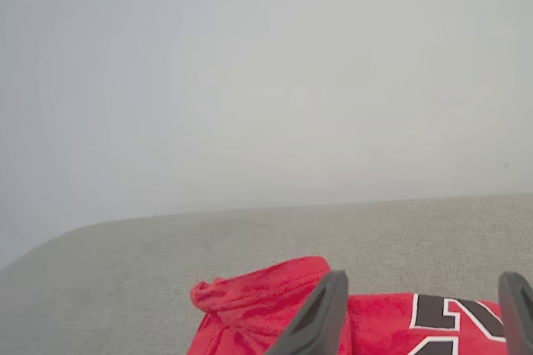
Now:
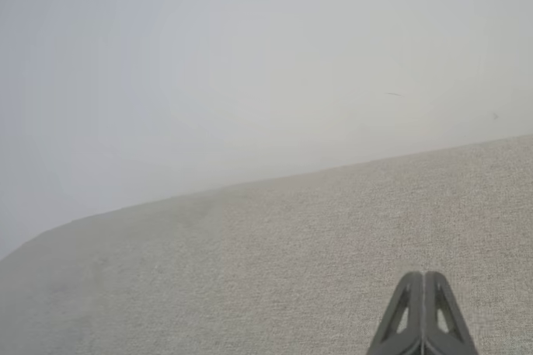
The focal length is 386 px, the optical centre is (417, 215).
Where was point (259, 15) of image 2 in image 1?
[293, 54]
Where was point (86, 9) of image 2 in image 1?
[135, 31]
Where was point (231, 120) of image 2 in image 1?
[256, 144]
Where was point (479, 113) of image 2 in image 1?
[490, 162]
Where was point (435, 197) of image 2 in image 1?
[437, 252]
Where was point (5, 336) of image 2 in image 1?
[27, 337]
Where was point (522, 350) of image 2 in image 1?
out of view
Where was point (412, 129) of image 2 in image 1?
[425, 170]
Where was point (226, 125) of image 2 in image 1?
[251, 148]
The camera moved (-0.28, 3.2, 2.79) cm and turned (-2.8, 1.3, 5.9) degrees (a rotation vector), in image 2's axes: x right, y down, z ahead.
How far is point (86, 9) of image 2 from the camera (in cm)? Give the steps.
Same point in image 1: (135, 31)
Lens distortion: too large to triangulate
Depth ≈ 56.0 cm
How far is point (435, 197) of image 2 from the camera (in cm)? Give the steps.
Same point in image 1: (437, 252)
Lens distortion: small
With the camera's turn undone = (437, 252) rotated by (2.8, -1.3, -5.9) degrees = (431, 231)
Shift in y = 231 − 197 = 34 px
Pixels from centre = 231 − 215 = 16 px
Depth = (focal length × move down − pixels from centre × move ahead) / shift = (386 × 3.2 − 16 × 2.79) / 34 = (1235.2 − 44.64) / 34 = 1190.56 / 34 = 35.0 cm
